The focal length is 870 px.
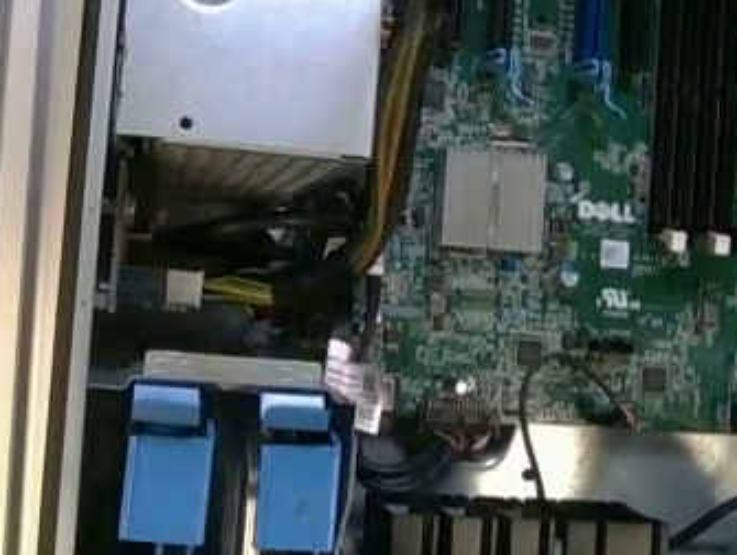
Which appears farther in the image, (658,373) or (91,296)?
(658,373)

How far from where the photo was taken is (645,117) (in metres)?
0.387

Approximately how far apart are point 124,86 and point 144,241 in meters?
0.085

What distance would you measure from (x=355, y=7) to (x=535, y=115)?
18.1 centimetres

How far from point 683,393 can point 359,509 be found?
0.492 ft

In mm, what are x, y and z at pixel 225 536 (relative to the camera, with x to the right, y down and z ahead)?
(-39, 70, 234)

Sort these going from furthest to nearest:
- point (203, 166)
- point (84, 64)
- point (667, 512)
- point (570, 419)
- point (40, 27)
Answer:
point (667, 512)
point (570, 419)
point (40, 27)
point (203, 166)
point (84, 64)

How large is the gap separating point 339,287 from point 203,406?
3.21 inches

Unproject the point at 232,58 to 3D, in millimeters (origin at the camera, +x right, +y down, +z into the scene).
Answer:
(-32, -52, 201)

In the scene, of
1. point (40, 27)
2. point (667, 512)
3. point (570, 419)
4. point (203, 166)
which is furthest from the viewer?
point (667, 512)

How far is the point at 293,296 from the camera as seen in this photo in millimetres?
283

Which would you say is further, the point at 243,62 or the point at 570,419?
the point at 570,419

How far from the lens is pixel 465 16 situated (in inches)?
14.36

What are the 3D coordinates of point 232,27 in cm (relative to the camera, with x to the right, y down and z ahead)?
(-3.2, -5.9, 20.1)

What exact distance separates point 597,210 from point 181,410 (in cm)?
23.5

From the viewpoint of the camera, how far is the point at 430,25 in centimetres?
28.0

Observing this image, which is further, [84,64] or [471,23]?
[471,23]

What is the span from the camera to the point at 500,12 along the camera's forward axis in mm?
364

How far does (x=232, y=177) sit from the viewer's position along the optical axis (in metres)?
0.254

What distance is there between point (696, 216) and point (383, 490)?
0.177 meters

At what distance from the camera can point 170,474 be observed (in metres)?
0.206

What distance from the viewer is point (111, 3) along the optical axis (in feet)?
0.619

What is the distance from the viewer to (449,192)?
1.167ft
